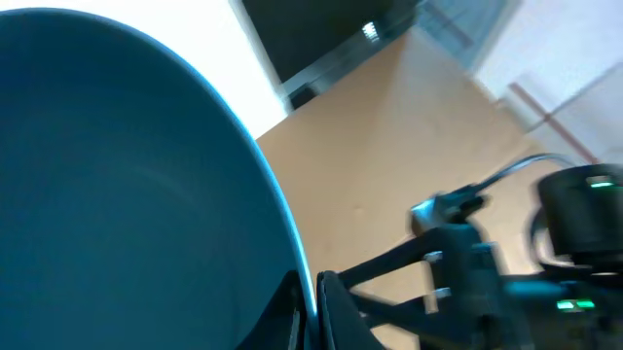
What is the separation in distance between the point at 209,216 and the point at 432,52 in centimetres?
78.5

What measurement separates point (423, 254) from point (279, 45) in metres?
0.554

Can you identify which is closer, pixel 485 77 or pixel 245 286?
pixel 245 286

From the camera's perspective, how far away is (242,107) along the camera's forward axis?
2.227 ft

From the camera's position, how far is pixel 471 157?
69.6cm

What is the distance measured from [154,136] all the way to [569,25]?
2087 millimetres

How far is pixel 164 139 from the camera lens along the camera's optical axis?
0.132m

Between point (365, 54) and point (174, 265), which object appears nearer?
point (174, 265)

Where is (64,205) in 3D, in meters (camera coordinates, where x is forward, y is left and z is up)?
(0.144, 0.115, -0.014)

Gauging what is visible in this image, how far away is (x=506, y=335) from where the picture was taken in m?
0.163

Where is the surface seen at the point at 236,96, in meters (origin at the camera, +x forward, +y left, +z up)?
(0.642, 0.159, 0.161)

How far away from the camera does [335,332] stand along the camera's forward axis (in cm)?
6.0

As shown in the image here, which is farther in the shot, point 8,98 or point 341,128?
point 341,128

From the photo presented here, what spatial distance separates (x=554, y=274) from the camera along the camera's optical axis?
21.5 cm

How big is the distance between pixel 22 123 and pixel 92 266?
69mm

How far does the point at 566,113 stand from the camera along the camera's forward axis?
2.254m

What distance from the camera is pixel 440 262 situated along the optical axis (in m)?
0.180
